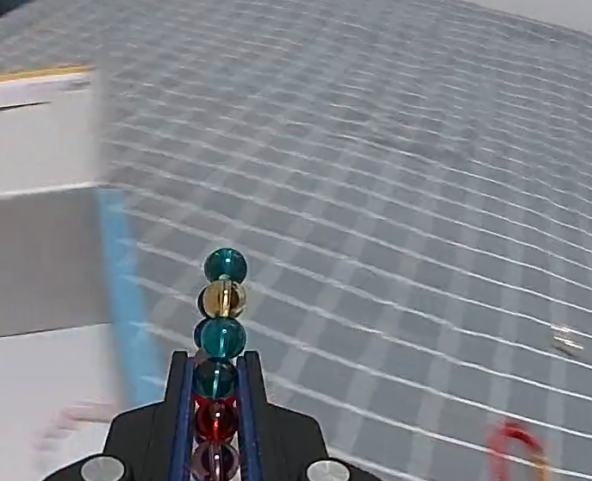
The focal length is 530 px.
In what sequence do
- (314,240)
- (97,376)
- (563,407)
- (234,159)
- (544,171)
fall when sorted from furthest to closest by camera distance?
(544,171) > (234,159) > (314,240) > (563,407) > (97,376)

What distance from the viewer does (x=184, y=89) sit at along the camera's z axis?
67.7 centimetres

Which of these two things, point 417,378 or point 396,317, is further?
point 396,317

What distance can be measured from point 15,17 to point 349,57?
23.79 inches

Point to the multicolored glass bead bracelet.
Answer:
[223, 341]

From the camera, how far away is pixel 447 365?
37.4 centimetres

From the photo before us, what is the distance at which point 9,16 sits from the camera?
2.661 feet

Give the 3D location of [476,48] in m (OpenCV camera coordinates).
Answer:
(0.344, -0.351, 0.906)

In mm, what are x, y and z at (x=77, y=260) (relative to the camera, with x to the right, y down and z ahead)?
(-134, 13, 306)

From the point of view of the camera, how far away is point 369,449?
1.019 ft

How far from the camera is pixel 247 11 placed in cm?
90.7

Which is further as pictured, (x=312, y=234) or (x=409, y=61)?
(x=409, y=61)

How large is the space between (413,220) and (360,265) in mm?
98

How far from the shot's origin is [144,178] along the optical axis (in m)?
0.50

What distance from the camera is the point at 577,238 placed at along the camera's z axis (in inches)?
21.53

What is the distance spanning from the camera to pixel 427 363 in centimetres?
37.4

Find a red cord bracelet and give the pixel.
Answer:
(520,473)

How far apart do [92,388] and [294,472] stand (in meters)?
0.27

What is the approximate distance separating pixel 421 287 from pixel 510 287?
0.306ft
